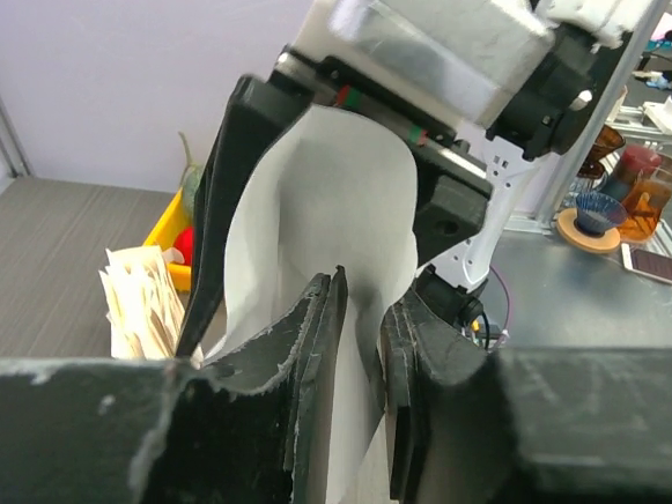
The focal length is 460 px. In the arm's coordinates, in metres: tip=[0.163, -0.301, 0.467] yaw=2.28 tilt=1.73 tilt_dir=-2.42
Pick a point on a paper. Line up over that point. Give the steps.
Paper: pixel (327, 202)
Going straight down, the gripper lands: below the image
Error right in the image ≈ -0.013 m
Error up in the image ≈ 0.014 m
Image right, in the arm's axes = (cos(yaw), sin(yaw)) = (cos(2.28), sin(2.28)) = (-0.651, 0.759)
Image up, in the arm's axes = (-sin(yaw), cos(yaw)) = (-0.759, -0.651)
Move = error right × image right + error up × image up = -0.013 × (-0.651, 0.759) + 0.014 × (-0.759, -0.651) = (-0.002, -0.019) m
New position = tip + move = (0.163, -0.301) + (-0.002, -0.019) = (0.161, -0.320) m
Length of the move = √((-0.002)² + (-0.019)²) = 0.019 m
Lined up before moving (within 0.02 m)? 0.019 < 0.02, so yes
